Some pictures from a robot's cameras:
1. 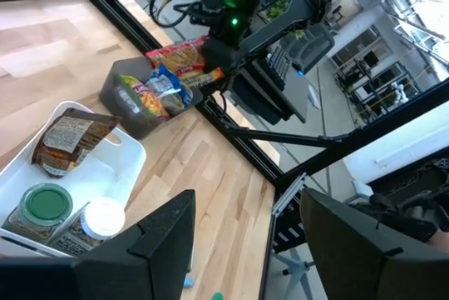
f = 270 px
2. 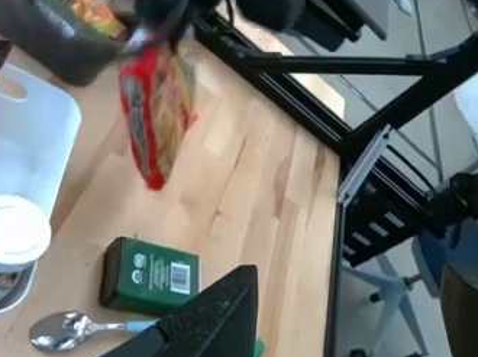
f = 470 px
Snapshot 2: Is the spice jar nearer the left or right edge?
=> left
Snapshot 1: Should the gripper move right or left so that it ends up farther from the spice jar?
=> right
